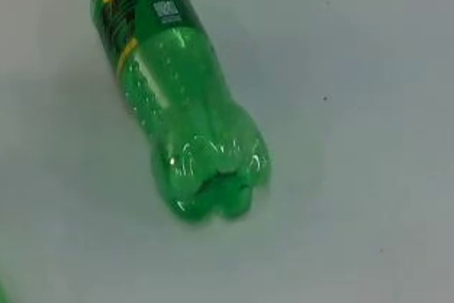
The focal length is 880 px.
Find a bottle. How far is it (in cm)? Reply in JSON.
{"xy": [209, 158], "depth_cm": 44.8}
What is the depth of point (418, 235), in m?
0.46
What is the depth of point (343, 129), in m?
0.51
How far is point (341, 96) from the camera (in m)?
0.53
